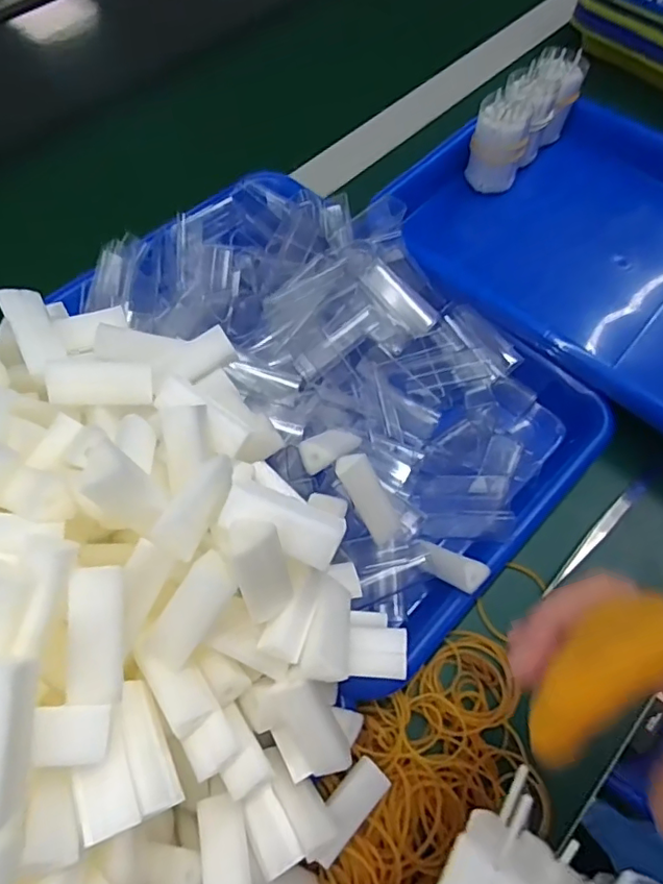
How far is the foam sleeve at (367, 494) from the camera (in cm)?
29.3
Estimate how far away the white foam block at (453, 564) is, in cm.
31.7
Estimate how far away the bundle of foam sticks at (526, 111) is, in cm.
47.7
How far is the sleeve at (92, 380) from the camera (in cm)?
26.7
